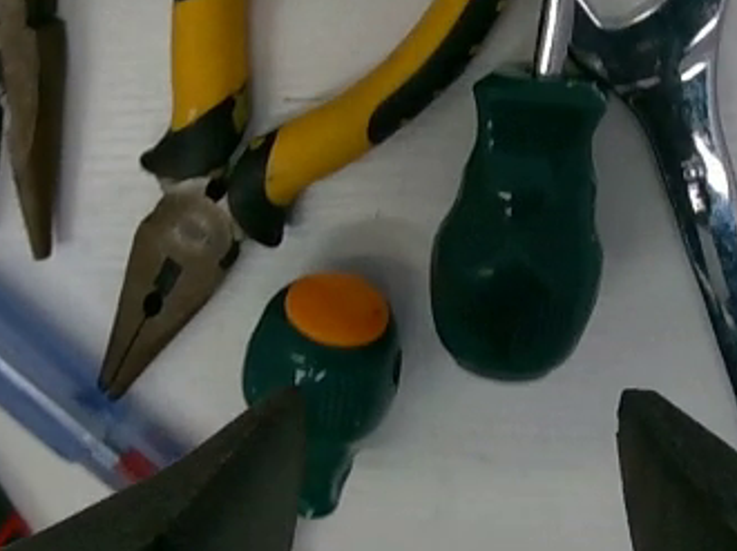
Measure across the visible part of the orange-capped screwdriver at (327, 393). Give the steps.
Physical size ≈ 3.1 cm
Edge pixels: (247, 353), (379, 419)
Apparent size = √((379 − 247)² + (419 − 353)²) = 148 px
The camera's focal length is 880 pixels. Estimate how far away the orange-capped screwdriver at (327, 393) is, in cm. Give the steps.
Depth = focal length × physical size / apparent size = 880 × 3.1 / 148 = 18.4 cm
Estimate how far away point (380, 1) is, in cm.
17.1
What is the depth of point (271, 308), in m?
0.184
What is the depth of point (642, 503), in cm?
12.7
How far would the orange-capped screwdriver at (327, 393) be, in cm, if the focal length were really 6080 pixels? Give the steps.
Depth = focal length × physical size / apparent size = 6080 × 3.1 / 148 = 127.4 cm
